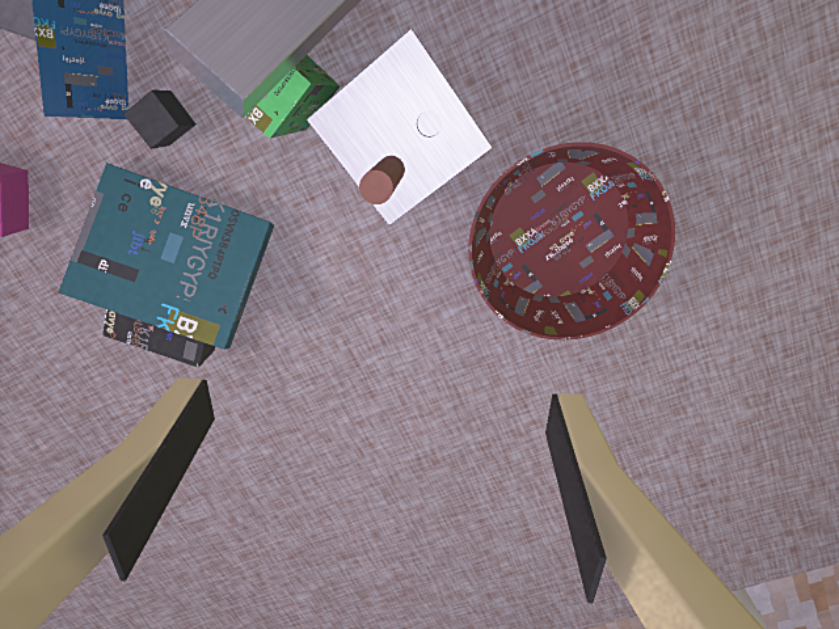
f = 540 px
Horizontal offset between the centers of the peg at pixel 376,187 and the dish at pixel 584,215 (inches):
4
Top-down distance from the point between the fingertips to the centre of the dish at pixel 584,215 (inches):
3
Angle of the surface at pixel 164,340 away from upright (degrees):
90
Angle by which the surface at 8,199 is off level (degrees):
90
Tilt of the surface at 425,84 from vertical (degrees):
90
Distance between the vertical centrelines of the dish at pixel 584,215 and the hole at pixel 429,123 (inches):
4
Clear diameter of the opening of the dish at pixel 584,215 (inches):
5
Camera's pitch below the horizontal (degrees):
68
